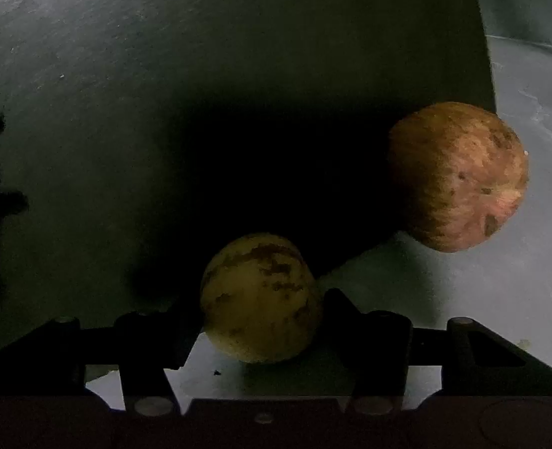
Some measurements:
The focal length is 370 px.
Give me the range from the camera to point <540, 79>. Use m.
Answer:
Depth: 0.274 metres.
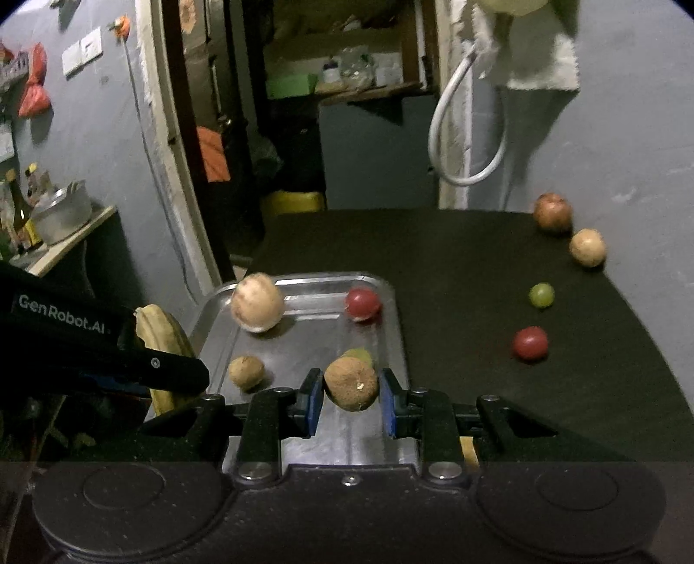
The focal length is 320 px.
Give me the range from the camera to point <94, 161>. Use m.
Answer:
Depth: 0.673 metres.
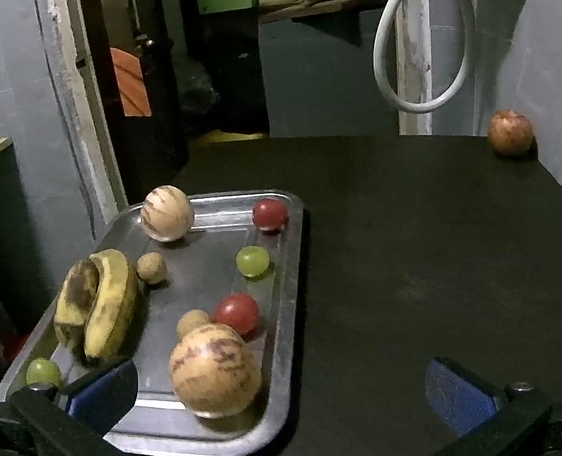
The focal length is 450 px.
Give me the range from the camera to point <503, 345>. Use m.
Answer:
Depth: 0.273 metres.
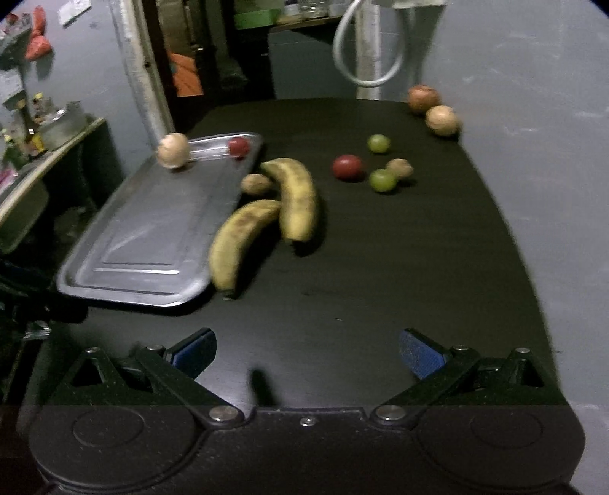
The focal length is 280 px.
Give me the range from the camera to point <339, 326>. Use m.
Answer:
Depth: 0.204 metres.
